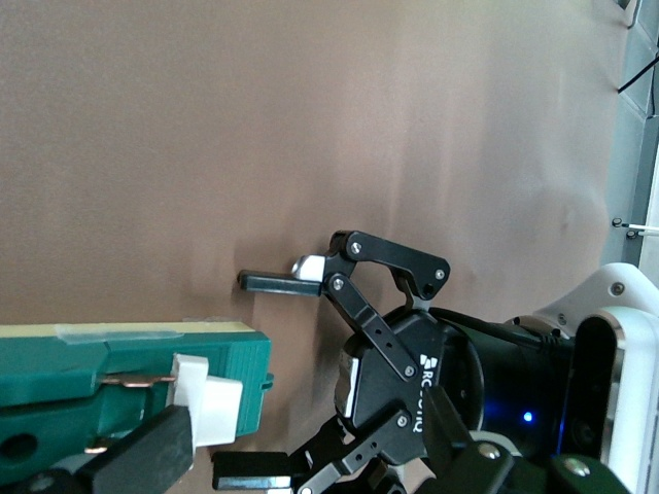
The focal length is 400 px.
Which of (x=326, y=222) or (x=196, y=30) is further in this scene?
(x=326, y=222)

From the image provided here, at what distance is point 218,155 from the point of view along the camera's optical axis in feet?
0.604

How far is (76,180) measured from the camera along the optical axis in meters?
0.149

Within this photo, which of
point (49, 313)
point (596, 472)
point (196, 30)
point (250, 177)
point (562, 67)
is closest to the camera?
point (596, 472)

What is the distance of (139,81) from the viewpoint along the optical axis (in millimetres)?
158

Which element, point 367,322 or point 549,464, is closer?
point 549,464

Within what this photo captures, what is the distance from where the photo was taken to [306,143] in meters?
0.215

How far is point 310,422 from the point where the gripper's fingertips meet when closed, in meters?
0.091

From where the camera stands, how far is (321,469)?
0.192 meters

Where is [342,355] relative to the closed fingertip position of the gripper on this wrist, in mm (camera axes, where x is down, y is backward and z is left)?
(-4, -44, -16)

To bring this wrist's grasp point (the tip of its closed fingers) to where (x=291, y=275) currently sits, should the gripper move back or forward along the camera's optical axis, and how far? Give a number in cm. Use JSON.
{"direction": "forward", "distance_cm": 2.9}

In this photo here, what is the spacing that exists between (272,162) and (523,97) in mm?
280

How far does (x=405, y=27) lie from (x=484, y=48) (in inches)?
3.85

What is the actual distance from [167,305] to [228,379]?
0.151ft

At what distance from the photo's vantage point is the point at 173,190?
173 millimetres

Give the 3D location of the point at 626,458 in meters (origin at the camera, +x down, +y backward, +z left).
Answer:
(0.074, -0.140, -0.104)

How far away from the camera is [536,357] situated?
0.614ft

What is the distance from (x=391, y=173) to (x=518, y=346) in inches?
5.10

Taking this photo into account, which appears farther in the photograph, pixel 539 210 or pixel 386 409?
pixel 539 210

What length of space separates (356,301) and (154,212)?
9.8 cm

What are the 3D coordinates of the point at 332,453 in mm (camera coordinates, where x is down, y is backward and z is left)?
(102, -197, 0)

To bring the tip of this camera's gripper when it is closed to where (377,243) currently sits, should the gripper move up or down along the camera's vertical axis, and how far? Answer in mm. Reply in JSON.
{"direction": "up", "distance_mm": 62}

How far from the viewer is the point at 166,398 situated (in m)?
0.143

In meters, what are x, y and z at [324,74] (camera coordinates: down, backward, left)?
(-0.095, -0.217, 0.004)

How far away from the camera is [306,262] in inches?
7.40

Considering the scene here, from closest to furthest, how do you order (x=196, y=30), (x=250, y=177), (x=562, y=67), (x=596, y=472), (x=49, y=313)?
(x=596, y=472)
(x=49, y=313)
(x=196, y=30)
(x=250, y=177)
(x=562, y=67)

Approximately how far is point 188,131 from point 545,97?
0.365 meters
